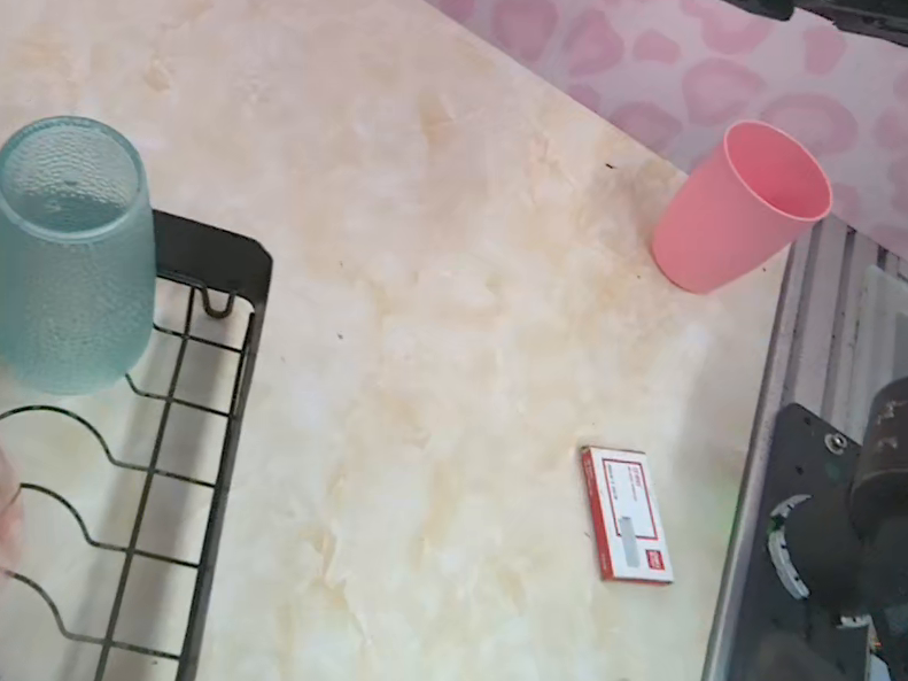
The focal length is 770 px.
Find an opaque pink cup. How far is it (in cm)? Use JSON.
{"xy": [726, 234], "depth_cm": 52.0}
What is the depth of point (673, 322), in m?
0.55
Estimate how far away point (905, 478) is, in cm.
35.5
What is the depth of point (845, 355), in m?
0.58
